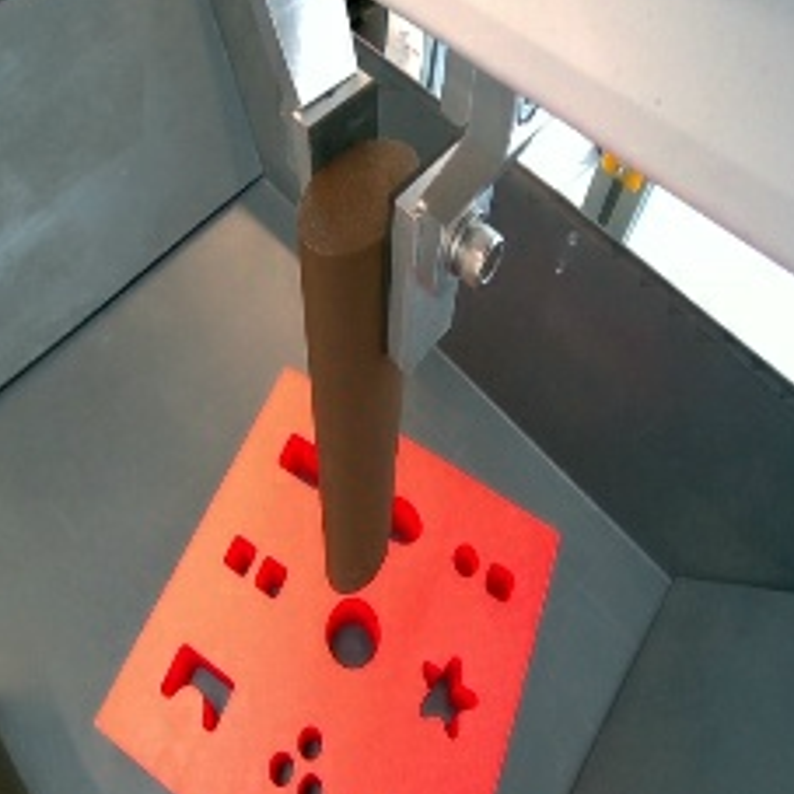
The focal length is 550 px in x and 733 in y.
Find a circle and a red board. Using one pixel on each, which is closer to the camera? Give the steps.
Circle: pixel (351, 631), depth ≈ 39.9 cm
Red board: pixel (278, 704), depth ≈ 34.0 cm
Compare the depths: 34.0 < 39.9
Answer: red board
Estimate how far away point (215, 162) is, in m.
0.569
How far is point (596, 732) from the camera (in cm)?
38.6
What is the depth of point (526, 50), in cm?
7.2
